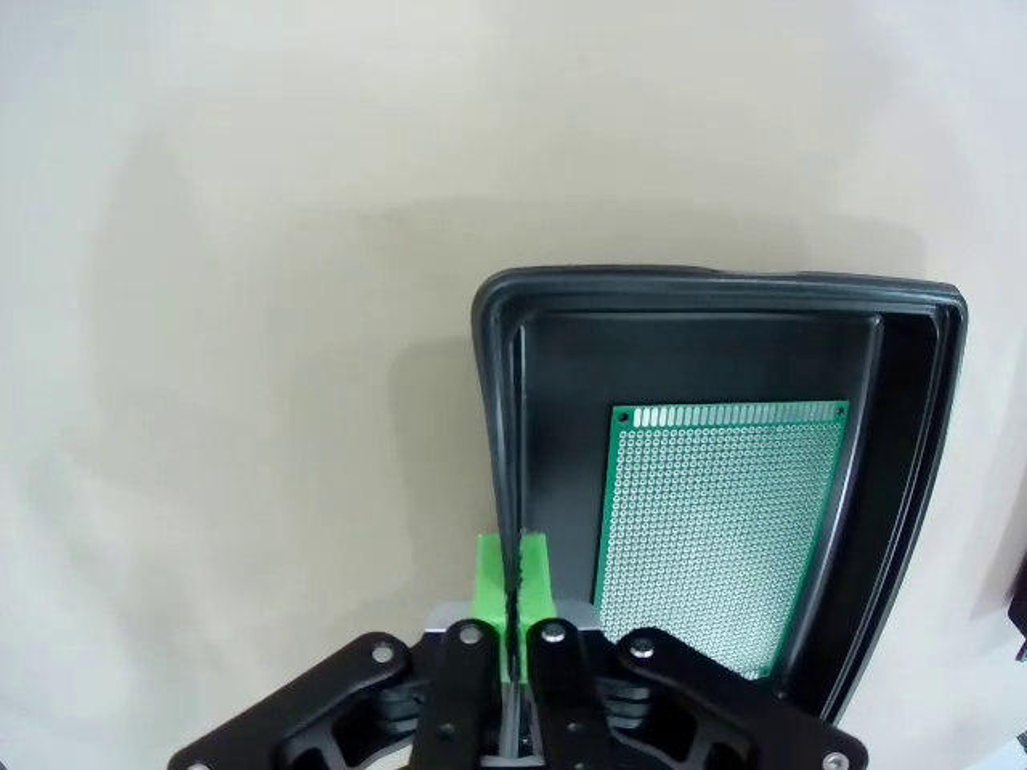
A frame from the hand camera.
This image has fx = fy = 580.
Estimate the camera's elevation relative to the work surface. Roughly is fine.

The camera is at 0.15 meters.

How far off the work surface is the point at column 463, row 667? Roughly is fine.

Its height is 0.07 meters.

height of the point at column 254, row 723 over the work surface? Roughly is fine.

Its height is 0.09 meters.

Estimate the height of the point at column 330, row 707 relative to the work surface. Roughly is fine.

It's 0.08 meters up.

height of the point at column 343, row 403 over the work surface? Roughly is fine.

It's 0.00 meters up.

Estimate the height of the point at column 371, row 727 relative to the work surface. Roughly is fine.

Its height is 0.08 meters.

